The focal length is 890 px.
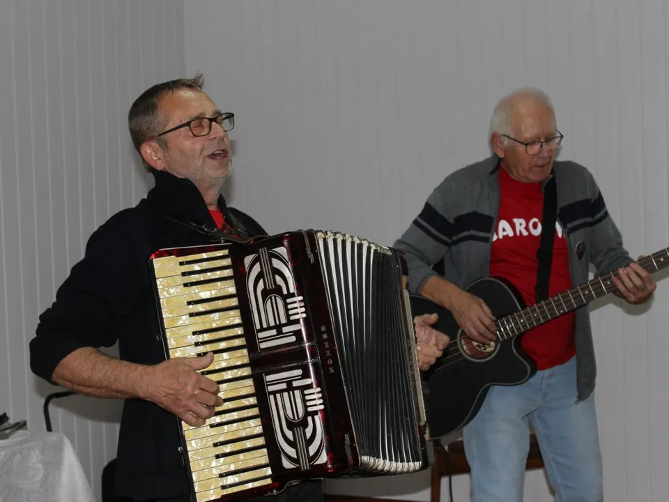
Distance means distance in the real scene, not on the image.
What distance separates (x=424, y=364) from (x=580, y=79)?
2.16 metres

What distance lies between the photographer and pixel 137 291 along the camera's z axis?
1.85m

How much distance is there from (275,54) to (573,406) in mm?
2390

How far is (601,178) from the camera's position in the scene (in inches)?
151

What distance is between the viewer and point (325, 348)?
1.73 m

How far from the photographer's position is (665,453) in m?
3.76

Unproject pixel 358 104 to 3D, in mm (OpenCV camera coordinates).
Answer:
(116, -706, 4289)

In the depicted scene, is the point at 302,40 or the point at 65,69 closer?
the point at 65,69

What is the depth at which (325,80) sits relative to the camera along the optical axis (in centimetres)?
436

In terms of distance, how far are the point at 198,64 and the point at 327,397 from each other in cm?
325

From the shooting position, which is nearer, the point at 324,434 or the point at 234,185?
the point at 324,434

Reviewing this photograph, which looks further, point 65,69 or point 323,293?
point 65,69

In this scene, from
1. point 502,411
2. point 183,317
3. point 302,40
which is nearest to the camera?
point 183,317

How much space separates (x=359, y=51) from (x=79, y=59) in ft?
4.29

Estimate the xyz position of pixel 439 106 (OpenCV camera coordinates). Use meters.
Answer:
(0.49, -0.67, 4.14)

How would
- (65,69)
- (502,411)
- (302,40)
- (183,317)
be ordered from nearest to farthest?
(183,317), (502,411), (65,69), (302,40)

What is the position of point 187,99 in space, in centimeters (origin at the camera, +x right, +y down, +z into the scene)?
(-34, -35, 208)

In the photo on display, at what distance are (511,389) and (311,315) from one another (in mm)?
1357

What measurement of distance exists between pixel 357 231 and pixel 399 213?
0.23 meters

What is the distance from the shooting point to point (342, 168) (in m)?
4.33

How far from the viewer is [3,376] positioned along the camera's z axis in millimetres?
3261

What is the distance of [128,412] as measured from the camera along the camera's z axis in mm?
1875

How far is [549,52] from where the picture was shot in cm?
390
